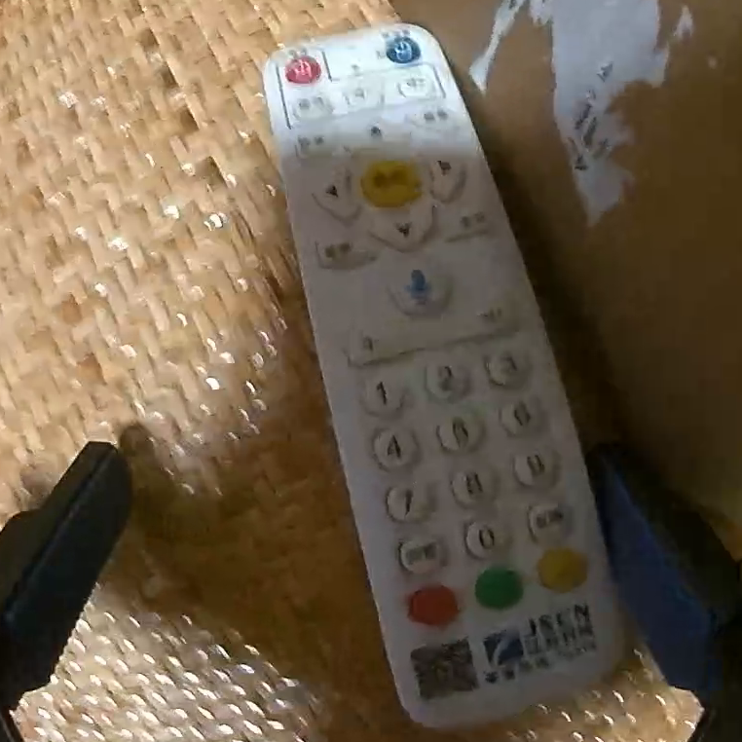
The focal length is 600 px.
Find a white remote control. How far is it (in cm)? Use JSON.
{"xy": [473, 509], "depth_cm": 9.7}
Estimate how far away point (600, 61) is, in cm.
8.2
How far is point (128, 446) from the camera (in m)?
0.124
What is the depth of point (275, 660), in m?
0.109
